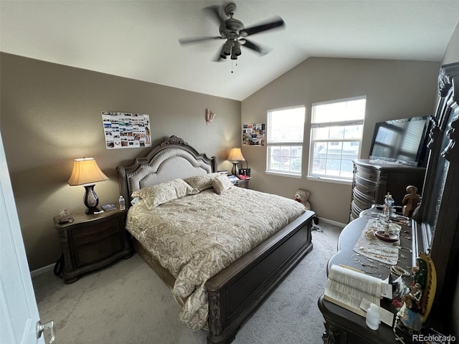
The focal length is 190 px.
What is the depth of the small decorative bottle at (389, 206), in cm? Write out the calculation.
Edges: (389, 192), (386, 220)
Actual span: about 24.0 cm
Apparent span = sqrt((389 - 386)^2 + (220 - 192)^2) = 28 px
Depth = focal length * actual span / apparent span = 190 * 24.0 / 28 = 162.9 cm
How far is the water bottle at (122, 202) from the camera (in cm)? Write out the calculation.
Edges: (121, 195), (122, 210)
Actual span: about 21.1 cm
Apparent span = sqrt((122 - 121)^2 + (210 - 195)^2) = 15 px
Depth = focal length * actual span / apparent span = 190 * 21.1 / 15 = 267.3 cm
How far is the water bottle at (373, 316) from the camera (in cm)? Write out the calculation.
Edges: (373, 303), (372, 330)
Actual span: about 11.5 cm
Apparent span = sqrt((373 - 372)^2 + (330 - 303)^2) = 27 px
Depth = focal length * actual span / apparent span = 190 * 11.5 / 27 = 80.9 cm
